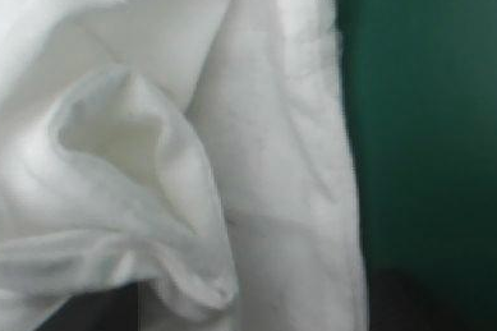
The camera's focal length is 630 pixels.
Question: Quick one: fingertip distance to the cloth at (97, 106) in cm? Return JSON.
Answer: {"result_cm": 4.9}

